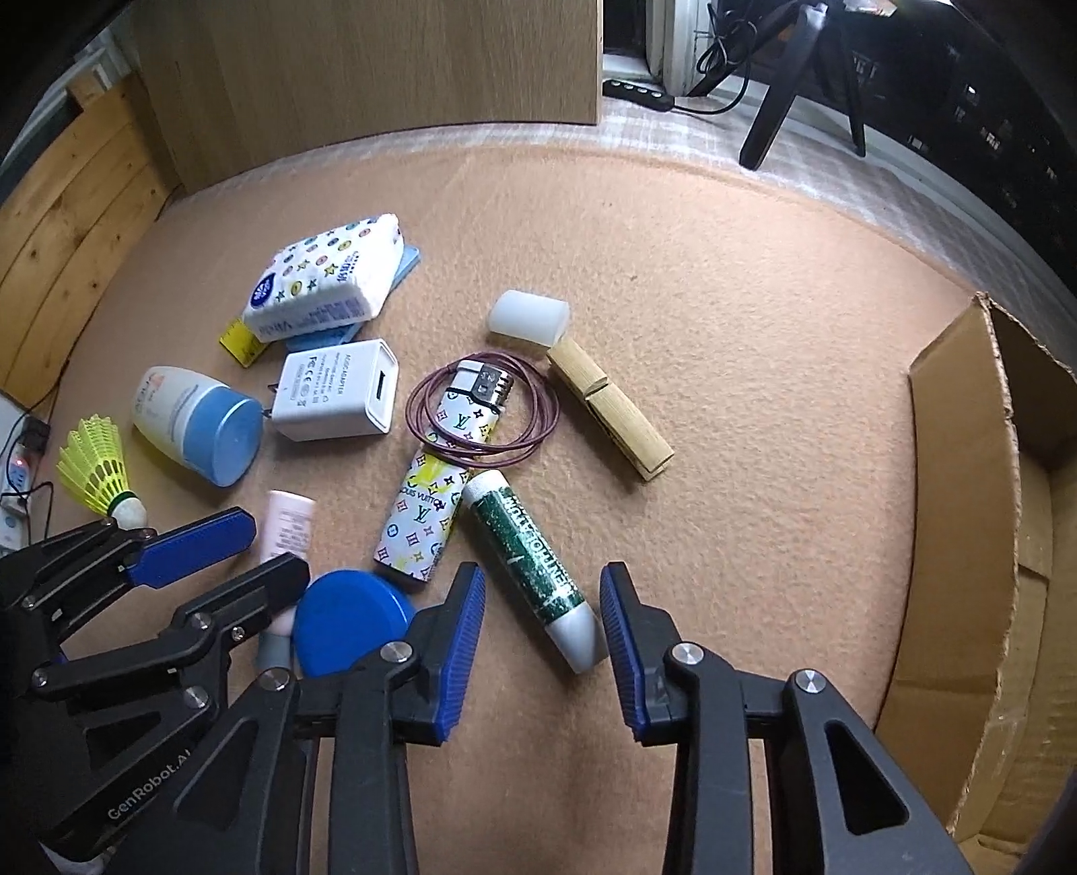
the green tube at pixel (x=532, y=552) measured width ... 1.5 cm
